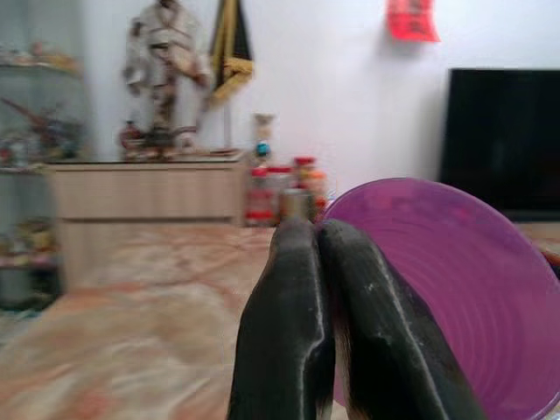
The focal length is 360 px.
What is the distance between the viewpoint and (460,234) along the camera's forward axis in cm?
12.2

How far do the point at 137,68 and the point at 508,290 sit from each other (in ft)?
4.527

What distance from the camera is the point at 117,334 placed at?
47.5cm

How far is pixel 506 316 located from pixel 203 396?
0.341m

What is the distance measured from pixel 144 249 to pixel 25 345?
0.366 m

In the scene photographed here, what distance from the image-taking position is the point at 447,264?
0.125m

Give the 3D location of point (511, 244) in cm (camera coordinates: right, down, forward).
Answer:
(7.5, 1.3, 11.3)

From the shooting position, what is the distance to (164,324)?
19.71 inches

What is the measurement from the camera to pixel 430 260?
12.7 cm

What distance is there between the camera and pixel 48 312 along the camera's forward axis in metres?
0.528

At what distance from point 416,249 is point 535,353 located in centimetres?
4.5

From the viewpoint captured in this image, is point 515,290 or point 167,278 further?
point 167,278

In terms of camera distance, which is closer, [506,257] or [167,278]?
[506,257]

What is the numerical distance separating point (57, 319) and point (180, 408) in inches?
10.79

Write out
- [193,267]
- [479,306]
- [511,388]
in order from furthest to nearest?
[193,267] → [479,306] → [511,388]

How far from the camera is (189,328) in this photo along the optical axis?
1.605 feet

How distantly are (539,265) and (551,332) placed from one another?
0.065 ft

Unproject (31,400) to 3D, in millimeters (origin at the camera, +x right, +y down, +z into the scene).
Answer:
(-254, 201, 364)

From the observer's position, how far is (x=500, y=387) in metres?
0.098

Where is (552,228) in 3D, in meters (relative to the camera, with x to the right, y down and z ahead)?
(0.748, 0.065, 0.956)

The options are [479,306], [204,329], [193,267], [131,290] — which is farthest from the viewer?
[193,267]

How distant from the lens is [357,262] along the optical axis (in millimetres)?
69

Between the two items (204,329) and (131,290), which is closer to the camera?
(204,329)
